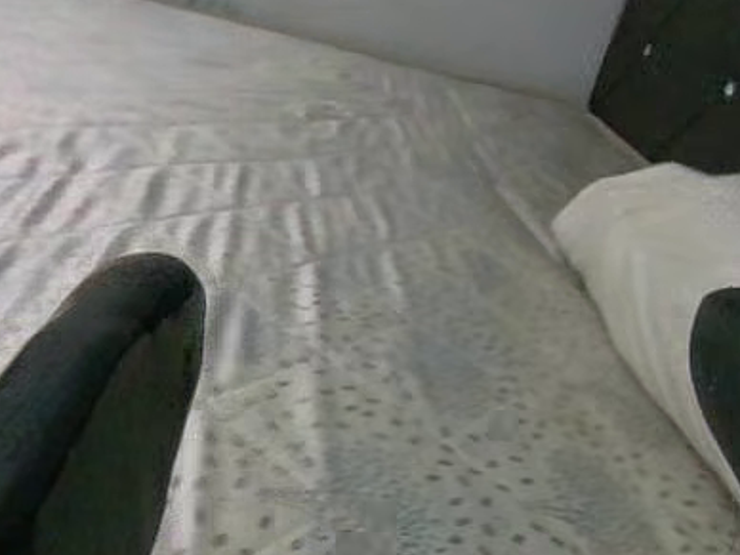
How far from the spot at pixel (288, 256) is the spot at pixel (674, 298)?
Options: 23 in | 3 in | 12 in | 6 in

12 in

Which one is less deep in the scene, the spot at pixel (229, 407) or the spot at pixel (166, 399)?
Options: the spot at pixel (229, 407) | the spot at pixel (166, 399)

the spot at pixel (166, 399)

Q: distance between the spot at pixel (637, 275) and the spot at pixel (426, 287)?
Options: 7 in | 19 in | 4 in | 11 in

7 in

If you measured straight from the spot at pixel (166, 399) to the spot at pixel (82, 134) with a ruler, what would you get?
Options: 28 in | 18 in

28 in

